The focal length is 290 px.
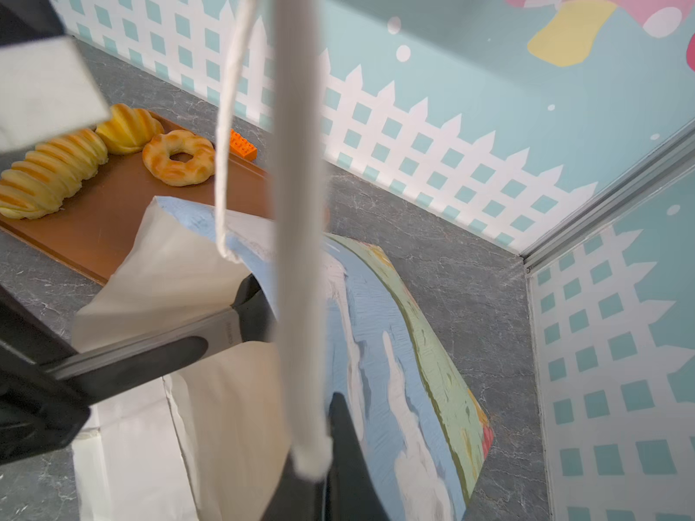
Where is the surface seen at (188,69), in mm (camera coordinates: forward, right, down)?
(551, -321, -361)

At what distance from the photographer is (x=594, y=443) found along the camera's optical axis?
398mm

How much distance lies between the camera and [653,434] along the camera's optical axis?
34.8 centimetres

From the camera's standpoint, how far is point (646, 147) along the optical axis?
0.447 meters

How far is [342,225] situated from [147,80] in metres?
0.461

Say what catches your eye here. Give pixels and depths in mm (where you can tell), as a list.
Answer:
- small ridged bun [127,128]: 396 mm
- brown-speckled ring doughnut [179,157]
- long ridged golden roll [46,180]: 319 mm

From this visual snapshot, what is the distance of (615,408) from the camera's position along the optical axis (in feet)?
1.284

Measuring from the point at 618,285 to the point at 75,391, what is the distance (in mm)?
602

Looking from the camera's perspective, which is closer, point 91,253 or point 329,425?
point 329,425

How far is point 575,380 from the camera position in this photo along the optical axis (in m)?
0.453

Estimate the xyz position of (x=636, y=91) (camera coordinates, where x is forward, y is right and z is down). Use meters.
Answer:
(0.406, 0.378, -0.208)

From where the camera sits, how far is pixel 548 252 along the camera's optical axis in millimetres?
586

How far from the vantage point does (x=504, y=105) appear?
1.495 feet

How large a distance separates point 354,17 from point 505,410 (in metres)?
0.562

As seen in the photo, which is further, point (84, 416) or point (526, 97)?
point (526, 97)

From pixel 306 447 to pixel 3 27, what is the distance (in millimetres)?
116

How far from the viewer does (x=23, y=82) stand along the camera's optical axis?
0.064 m

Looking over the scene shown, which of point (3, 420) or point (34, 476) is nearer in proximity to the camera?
point (3, 420)
